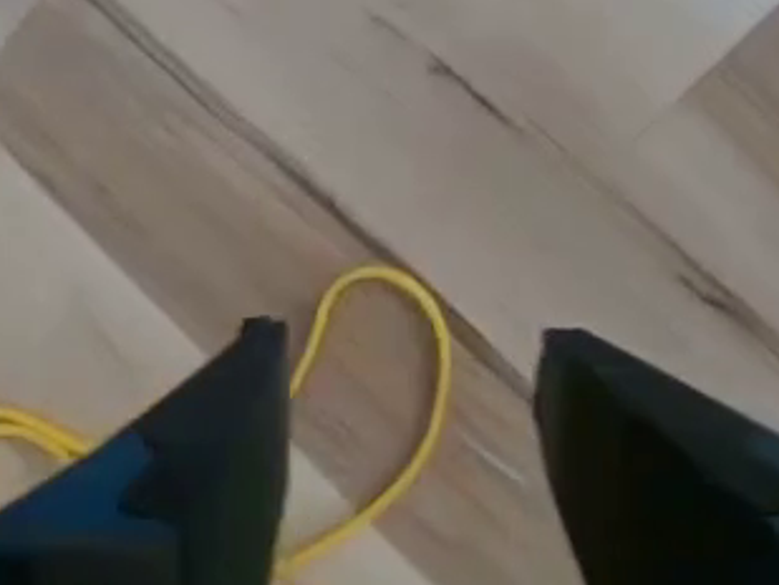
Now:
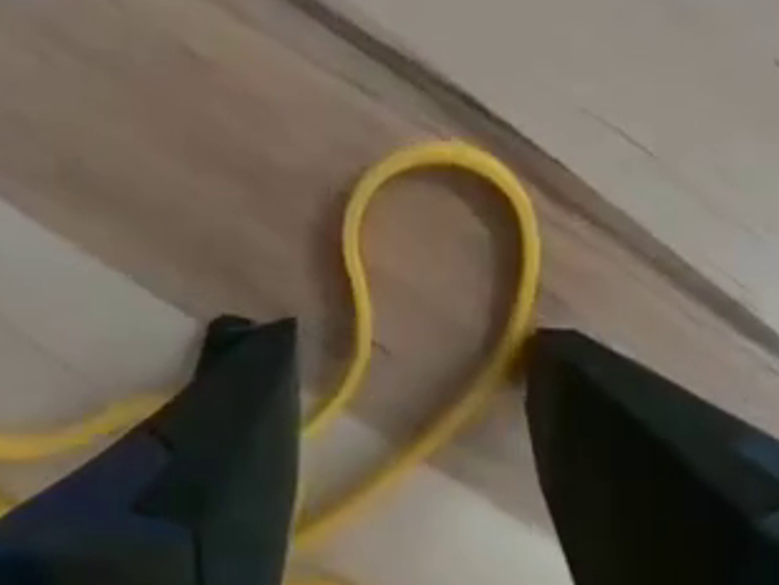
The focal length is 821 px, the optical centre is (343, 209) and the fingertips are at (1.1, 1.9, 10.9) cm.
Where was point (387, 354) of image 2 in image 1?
[347, 430]
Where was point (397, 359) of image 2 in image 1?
[353, 435]
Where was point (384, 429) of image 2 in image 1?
[344, 491]
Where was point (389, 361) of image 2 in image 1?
[348, 436]
